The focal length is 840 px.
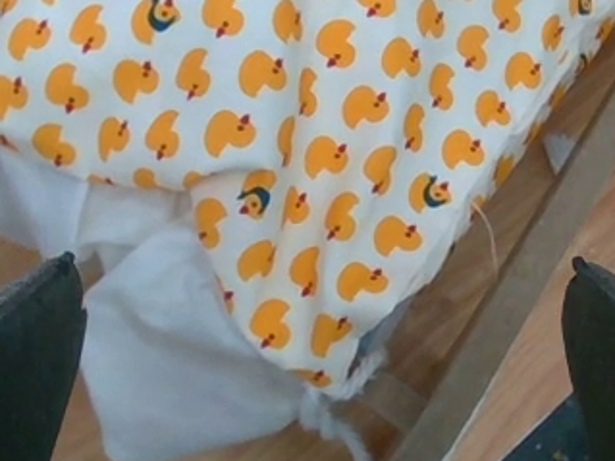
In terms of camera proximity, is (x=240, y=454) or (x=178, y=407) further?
(x=240, y=454)

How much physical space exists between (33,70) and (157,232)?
0.069 m

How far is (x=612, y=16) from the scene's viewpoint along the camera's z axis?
1.123ft

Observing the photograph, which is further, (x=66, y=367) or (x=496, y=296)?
(x=496, y=296)

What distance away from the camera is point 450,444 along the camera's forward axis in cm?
28.3

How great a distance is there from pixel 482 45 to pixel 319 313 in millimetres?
119

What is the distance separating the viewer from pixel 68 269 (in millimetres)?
141

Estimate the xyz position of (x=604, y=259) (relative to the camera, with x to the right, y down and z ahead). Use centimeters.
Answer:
(15.8, 1.5, 43.9)

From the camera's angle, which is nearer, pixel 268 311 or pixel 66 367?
pixel 66 367

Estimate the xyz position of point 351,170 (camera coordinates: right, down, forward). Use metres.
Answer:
(0.015, -0.020, 0.281)

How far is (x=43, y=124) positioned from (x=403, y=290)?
0.442 ft

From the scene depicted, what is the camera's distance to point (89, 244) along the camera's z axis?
0.970ft

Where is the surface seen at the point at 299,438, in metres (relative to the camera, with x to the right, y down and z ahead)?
(-0.003, 0.099, 0.405)

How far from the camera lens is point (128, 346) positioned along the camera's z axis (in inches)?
11.71

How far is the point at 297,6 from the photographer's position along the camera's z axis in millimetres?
274

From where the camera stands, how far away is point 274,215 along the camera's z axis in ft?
0.896

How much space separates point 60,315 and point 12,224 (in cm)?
19.9

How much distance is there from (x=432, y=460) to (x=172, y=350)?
0.097 metres

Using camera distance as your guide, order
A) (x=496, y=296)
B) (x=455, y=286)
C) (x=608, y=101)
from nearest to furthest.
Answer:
(x=496, y=296), (x=608, y=101), (x=455, y=286)

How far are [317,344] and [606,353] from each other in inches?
6.23

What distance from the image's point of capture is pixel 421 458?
0.285 m

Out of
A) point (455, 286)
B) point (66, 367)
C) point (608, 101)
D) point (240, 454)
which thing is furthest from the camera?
point (455, 286)

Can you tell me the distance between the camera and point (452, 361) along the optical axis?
0.908 feet
